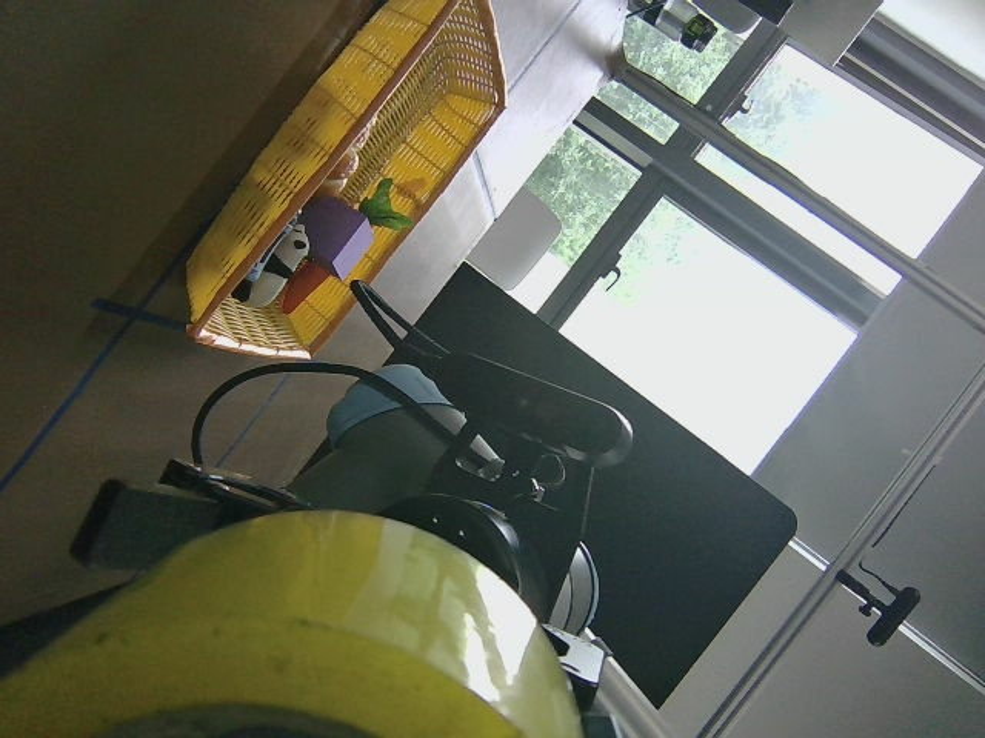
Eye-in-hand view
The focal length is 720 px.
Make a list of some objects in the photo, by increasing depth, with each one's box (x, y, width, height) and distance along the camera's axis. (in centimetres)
- panda toy: [231, 223, 78, 85]; 66.2 cm
- purple block: [299, 198, 75, 82]; 71.9 cm
- yellow wicker basket: [186, 0, 319, 358]; 77.2 cm
- green leafy toy: [359, 178, 55, 53]; 80.6 cm

